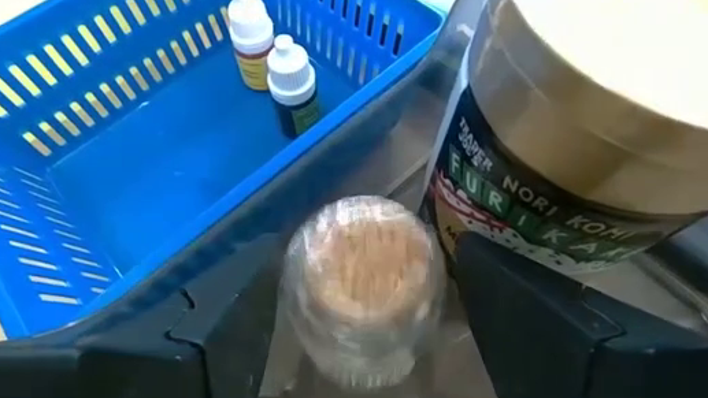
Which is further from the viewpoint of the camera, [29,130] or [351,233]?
[29,130]

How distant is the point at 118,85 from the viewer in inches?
7.26

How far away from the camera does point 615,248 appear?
0.09m

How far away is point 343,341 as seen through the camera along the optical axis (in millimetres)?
96

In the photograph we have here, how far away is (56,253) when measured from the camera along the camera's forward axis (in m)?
0.14

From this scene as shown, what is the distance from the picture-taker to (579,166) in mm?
69

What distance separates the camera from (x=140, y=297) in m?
0.11

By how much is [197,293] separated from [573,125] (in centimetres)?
6.3

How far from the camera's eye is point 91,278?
144mm

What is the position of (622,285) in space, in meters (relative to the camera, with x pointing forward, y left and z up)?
(0.160, -0.094, -0.030)

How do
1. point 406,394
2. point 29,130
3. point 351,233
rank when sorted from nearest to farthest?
point 351,233 → point 406,394 → point 29,130

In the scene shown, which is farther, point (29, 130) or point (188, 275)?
point (29, 130)

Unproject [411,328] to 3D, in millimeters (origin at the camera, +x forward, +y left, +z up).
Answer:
(95, -12, -27)

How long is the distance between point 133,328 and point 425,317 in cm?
5.8

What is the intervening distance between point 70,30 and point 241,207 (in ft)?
0.36

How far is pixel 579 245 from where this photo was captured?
0.295ft

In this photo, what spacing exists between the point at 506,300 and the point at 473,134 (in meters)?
0.03

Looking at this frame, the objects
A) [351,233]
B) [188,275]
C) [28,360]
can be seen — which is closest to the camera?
[28,360]

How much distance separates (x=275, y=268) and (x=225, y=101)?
121 mm

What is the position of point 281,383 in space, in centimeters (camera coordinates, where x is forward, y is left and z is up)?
(14.9, 2.4, -6.1)

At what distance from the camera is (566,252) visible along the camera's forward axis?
0.308ft

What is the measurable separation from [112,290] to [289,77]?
9.0 centimetres
